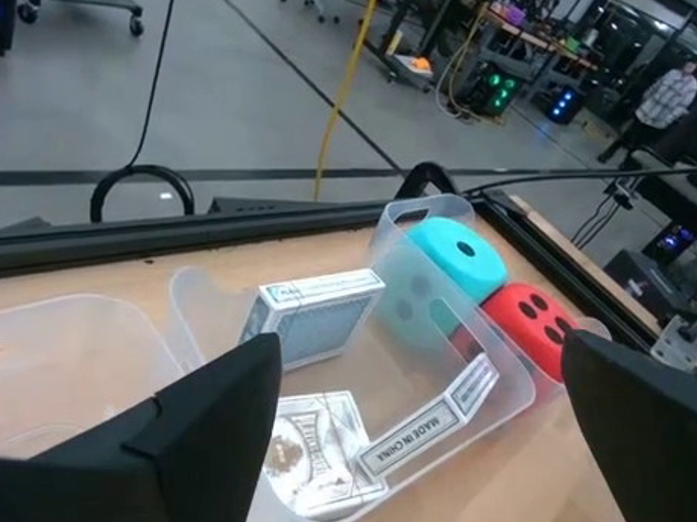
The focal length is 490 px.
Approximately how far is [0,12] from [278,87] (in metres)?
1.45

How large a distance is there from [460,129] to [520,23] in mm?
960

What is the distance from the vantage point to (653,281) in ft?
10.24

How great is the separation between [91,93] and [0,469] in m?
2.40

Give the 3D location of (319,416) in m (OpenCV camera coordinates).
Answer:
(-0.016, 0.089, 0.283)

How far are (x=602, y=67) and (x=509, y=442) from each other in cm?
484.7

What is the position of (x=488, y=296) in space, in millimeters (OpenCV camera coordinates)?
(107, 27, 370)

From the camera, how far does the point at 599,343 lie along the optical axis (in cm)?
9.3

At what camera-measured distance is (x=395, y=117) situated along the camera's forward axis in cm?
363.6

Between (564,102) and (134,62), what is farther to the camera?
(564,102)

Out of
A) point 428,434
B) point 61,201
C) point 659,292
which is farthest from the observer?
point 659,292

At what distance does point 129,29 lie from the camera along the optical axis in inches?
106.32

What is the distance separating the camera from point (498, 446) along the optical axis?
0.36m

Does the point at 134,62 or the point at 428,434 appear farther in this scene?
the point at 134,62

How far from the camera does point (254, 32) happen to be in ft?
11.80

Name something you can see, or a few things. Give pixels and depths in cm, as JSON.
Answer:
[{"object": "cyan die", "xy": [460, 257], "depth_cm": 37.4}, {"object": "red die", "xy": [529, 317], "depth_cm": 35.0}]

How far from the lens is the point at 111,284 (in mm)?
319

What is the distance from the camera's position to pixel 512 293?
0.37 m
